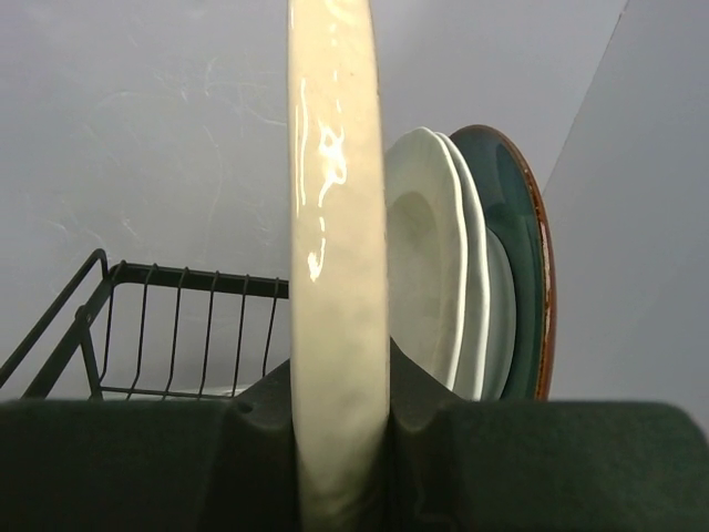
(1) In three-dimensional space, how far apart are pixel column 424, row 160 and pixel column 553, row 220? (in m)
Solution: 0.414m
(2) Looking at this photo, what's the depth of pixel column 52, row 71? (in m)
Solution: 0.354m
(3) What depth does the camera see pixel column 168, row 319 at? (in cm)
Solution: 51.2cm
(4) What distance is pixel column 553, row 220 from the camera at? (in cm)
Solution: 55.5cm
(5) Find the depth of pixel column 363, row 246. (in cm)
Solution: 6.8cm
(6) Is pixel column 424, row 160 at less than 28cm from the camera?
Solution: yep
